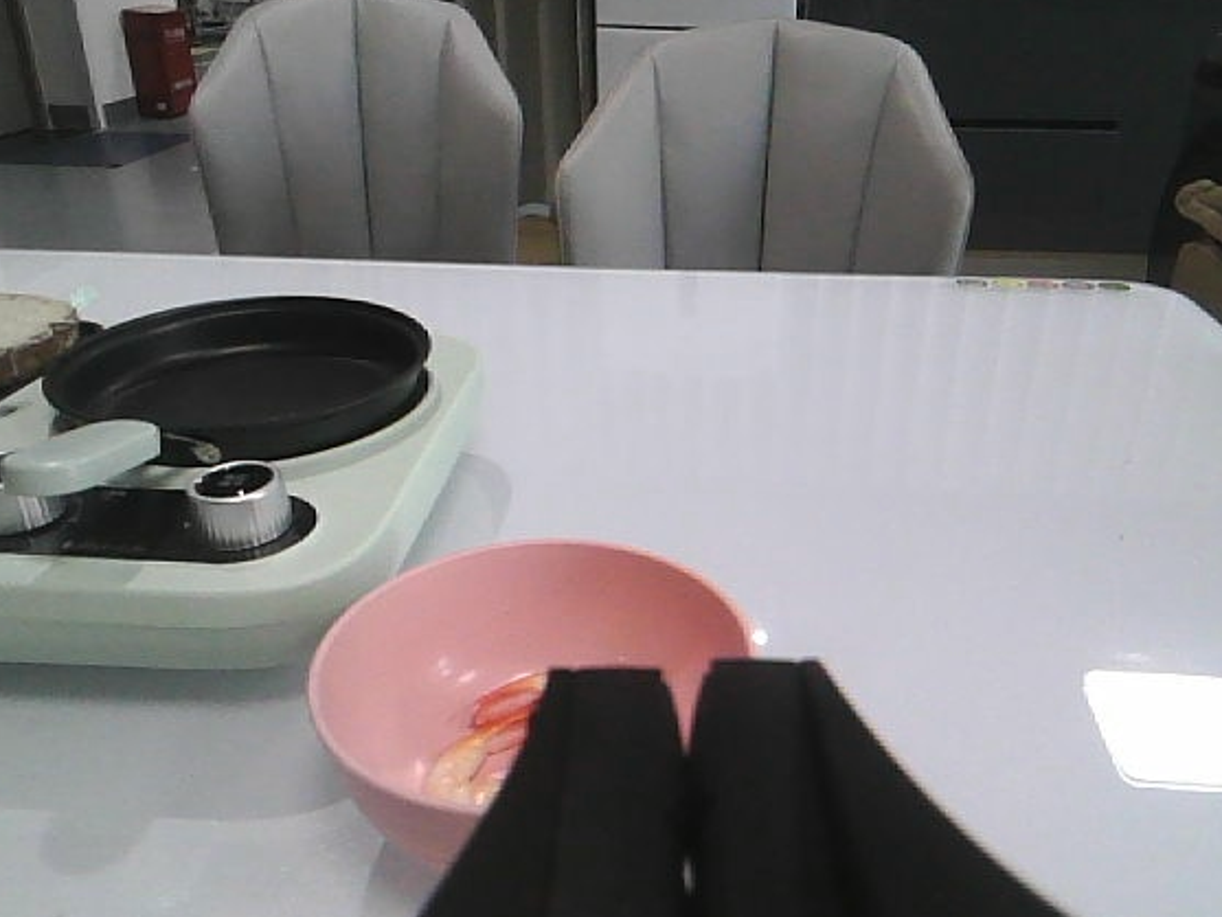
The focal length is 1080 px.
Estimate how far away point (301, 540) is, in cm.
38.7
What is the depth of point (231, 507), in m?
0.375
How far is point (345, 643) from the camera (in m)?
0.337
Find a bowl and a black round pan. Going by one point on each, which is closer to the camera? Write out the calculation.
Bowl: at (474, 619), depth ≈ 37.7 cm
Black round pan: at (264, 378), depth ≈ 53.0 cm
Comparison: 37.7 < 53.0
Answer: bowl
